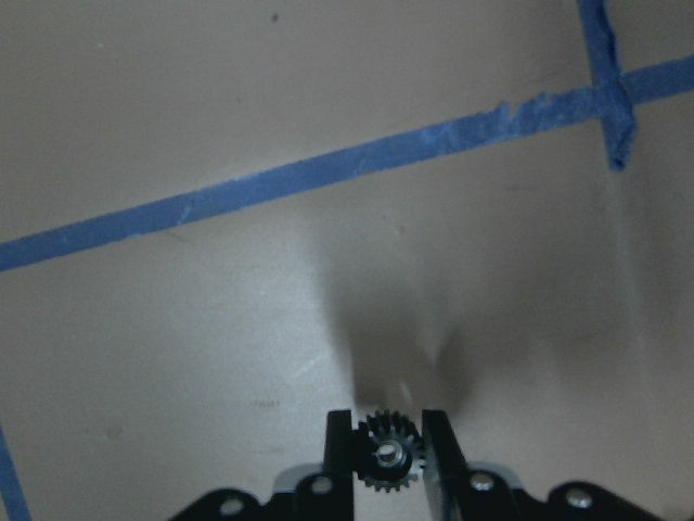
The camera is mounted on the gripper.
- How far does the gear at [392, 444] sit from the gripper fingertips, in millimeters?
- 12mm
